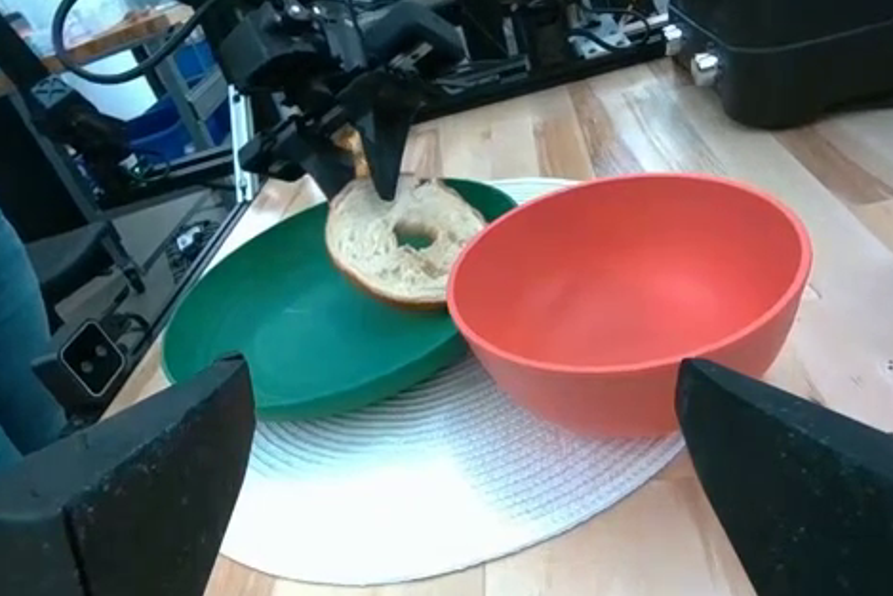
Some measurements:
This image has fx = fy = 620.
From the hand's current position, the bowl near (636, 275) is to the right.
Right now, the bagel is 299 millimeters from the gripper tips.
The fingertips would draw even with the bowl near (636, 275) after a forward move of 216 millimeters.
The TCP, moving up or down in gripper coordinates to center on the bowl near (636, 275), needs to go 58 millimeters down.
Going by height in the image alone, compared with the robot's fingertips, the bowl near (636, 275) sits higher.
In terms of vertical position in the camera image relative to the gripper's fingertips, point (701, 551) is further down.
